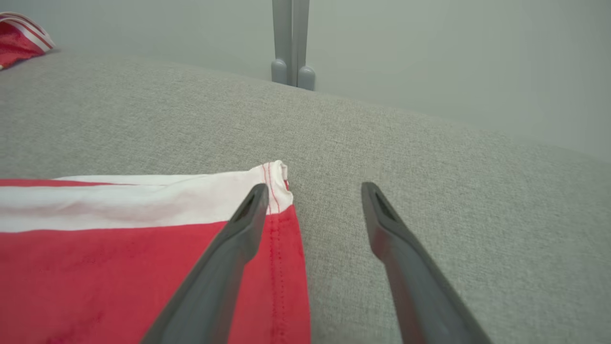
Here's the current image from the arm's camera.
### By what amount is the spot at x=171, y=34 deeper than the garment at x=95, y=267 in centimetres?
44.6

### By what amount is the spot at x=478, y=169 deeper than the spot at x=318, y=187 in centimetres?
2.8

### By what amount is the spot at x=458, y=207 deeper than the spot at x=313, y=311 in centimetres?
5.1

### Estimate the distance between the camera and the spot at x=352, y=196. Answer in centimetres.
17.4

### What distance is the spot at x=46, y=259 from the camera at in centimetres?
12.5

